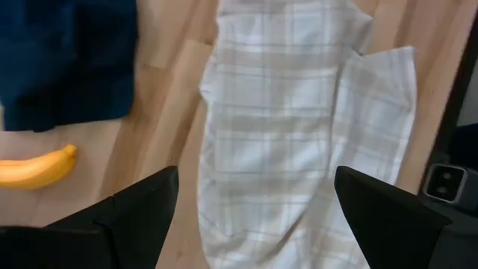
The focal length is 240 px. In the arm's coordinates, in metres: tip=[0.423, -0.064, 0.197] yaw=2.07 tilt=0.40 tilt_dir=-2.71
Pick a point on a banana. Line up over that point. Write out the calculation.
Banana: pixel (37, 166)
Where the gripper would land: (245, 160)
Gap right in the image ≈ -0.244 m
Gap up in the image ≈ -0.006 m
Image right, in the arm's axes = (cos(yaw), sin(yaw)) = (cos(2.07), sin(2.07)) = (-0.479, 0.878)
Image up, in the arm's axes = (-sin(yaw), cos(yaw)) = (-0.878, -0.479)
Move = gap right × image right + gap up × image up = -0.244 × (-0.479, 0.878) + (-0.006) × (-0.878, -0.479) = (0.122, -0.211) m
Goal = tip + move = (0.423, -0.064) + (0.122, -0.211) = (0.545, -0.275) m
Length of the move = √(0.122² + (-0.211)²) = 0.244 m
Already lined up (within 0.02 m)? 0.244 ≥ 0.02, so no
